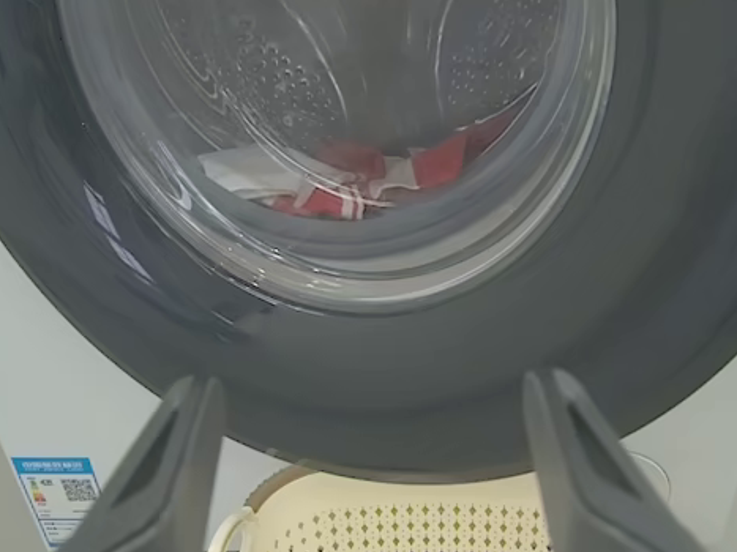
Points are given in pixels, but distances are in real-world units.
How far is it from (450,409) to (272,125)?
237 millimetres

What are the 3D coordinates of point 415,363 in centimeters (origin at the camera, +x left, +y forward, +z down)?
(-2.5, 41.0, 4.7)

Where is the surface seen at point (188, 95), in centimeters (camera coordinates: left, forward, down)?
(11.4, 49.7, -11.5)

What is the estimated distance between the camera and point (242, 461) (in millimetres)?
572

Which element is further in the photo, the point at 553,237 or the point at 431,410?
the point at 431,410

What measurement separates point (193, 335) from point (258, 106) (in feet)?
0.53

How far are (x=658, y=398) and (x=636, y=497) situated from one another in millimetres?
284

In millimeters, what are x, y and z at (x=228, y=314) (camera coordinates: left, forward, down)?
(84, 461, 24)

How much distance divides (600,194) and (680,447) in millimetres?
316

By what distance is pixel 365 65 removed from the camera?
1.642 feet

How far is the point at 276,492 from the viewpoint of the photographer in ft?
1.76

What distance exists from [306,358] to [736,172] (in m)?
0.24

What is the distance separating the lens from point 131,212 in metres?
0.46

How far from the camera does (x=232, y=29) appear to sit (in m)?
0.49

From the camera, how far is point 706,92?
11.23 inches

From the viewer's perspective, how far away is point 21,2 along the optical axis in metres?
0.42

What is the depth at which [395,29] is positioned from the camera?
48.7cm

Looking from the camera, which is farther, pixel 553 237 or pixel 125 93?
pixel 125 93

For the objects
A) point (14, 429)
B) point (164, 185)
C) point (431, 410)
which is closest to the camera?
point (431, 410)

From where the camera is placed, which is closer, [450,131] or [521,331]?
[521,331]

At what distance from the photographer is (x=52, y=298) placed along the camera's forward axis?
1.553 feet

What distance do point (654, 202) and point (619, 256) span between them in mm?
29

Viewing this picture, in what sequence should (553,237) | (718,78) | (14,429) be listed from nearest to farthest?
(718,78)
(553,237)
(14,429)
